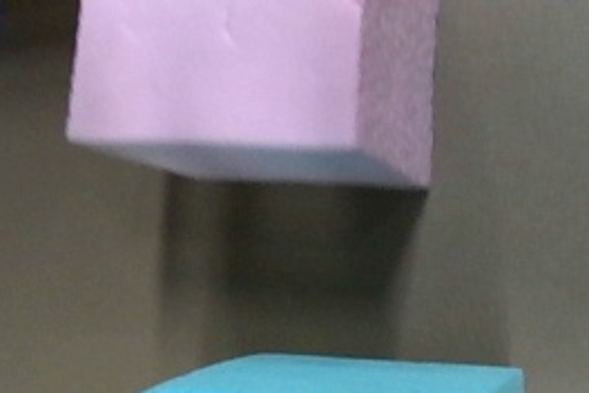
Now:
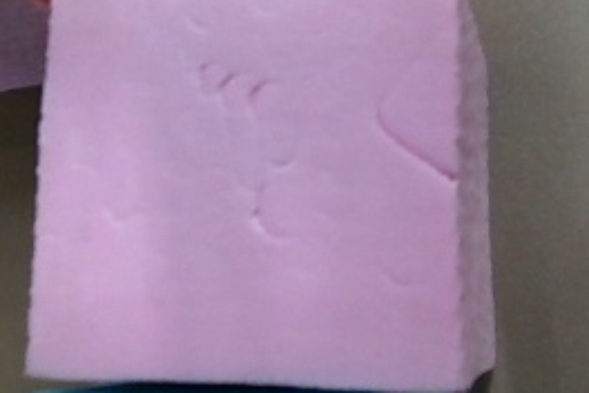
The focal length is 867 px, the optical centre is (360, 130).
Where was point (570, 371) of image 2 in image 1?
[494, 184]
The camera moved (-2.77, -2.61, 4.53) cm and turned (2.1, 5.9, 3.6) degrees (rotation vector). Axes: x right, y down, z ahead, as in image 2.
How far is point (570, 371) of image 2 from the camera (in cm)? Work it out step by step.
In image 1: (494, 184)
Lens distortion: small
With the camera's turn undone = (494, 184) rotated by (-2.1, -5.9, -3.6) degrees = (408, 210)
Parallax in x = 408 - 570 = -162 px
Pixels from centre = 408 - 360 = 48 px
Depth = (focal length * move right - pixels from centre * move ahead) / parallax = (867 * (-2.77) - 48 * 4.53) / (-162) = (-2401.59 - 217.44) / (-162) = -2619.03 / (-162) = 16.2 cm
